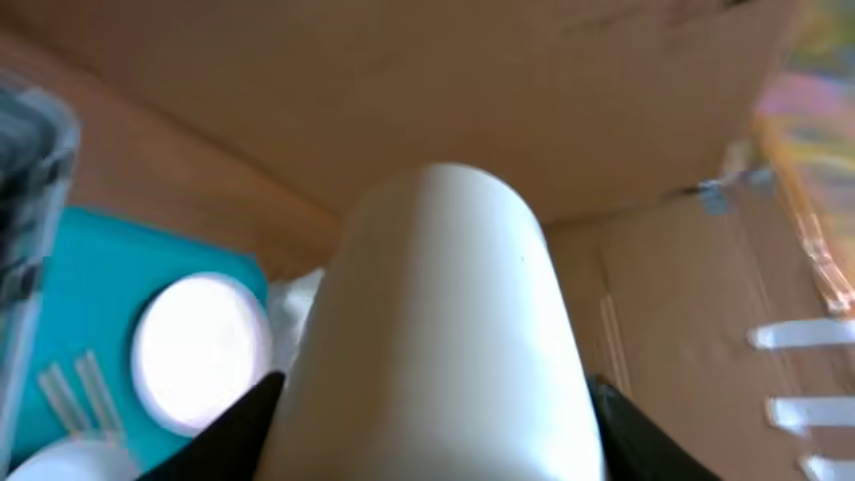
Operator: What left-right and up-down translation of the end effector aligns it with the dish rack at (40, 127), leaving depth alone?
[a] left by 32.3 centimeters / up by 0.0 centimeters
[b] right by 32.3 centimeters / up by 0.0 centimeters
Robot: a
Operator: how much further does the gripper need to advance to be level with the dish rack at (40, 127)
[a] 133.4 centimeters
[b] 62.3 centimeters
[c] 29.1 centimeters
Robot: c
